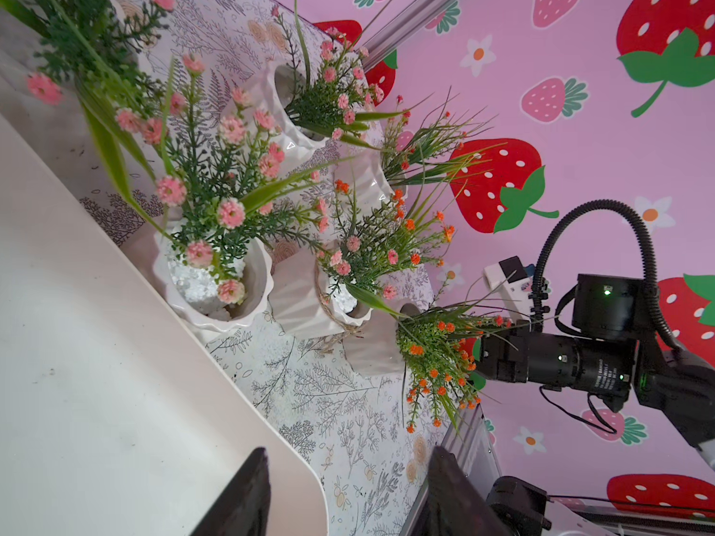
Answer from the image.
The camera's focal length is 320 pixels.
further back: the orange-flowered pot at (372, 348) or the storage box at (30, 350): the orange-flowered pot
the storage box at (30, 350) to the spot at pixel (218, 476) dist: 15.0 centimetres
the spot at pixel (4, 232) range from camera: 18.6 centimetres
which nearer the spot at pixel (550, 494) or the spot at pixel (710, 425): the spot at pixel (710, 425)
